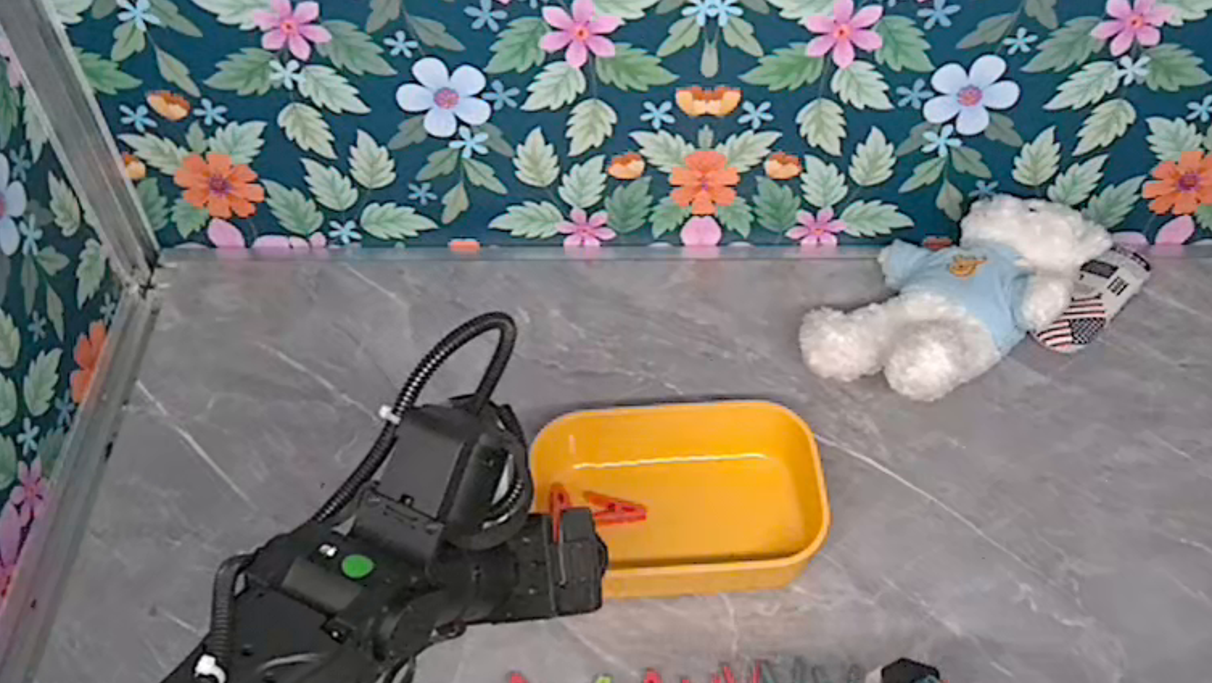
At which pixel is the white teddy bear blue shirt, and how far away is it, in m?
(952, 308), 1.080 m
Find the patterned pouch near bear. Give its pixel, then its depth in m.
(1104, 282), 1.159 m
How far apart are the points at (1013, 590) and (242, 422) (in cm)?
70.4
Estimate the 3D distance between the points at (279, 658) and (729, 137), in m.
0.76
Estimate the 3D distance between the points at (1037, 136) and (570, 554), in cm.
68.8
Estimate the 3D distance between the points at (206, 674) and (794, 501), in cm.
61.6
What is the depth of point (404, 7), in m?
1.05
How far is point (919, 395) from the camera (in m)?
1.01
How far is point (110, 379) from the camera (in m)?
1.18
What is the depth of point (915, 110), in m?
1.13
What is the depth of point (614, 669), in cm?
94.4
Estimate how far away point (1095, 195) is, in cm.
121.2
